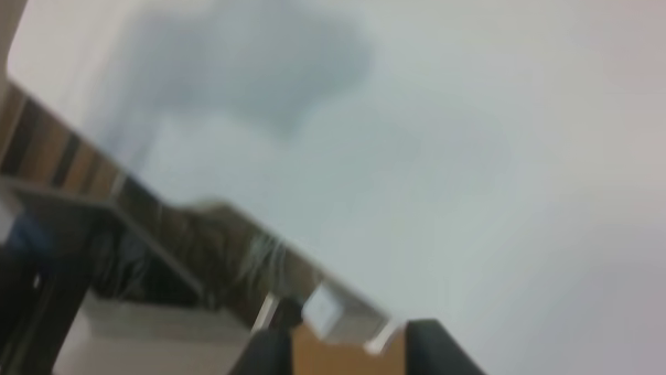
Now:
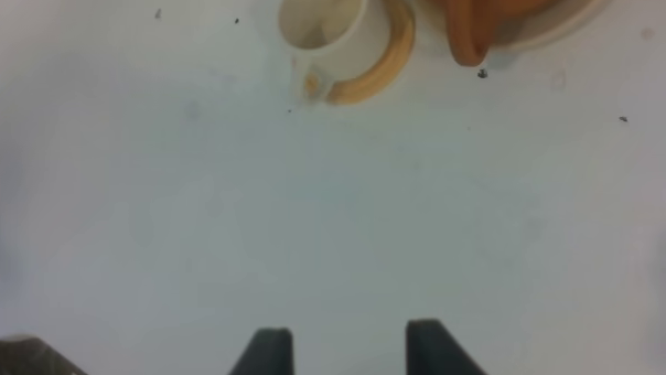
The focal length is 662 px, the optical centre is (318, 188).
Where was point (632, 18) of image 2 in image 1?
out of view
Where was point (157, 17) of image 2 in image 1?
out of view
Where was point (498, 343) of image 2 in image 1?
out of view
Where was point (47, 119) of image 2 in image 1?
out of view
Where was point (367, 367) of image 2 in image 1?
[596, 199]
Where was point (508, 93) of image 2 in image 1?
out of view
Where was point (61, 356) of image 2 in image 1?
[249, 215]
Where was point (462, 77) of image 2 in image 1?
out of view
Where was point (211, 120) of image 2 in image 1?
out of view
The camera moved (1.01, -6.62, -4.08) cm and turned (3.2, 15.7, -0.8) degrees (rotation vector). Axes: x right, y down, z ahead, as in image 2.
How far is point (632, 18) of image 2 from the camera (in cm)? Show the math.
Match in image 1: out of view, so can't triangulate
Estimated depth ≈ 33.3 cm
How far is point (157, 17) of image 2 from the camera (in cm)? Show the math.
Match in image 1: out of view, so can't triangulate
Estimated depth ≈ 46.2 cm
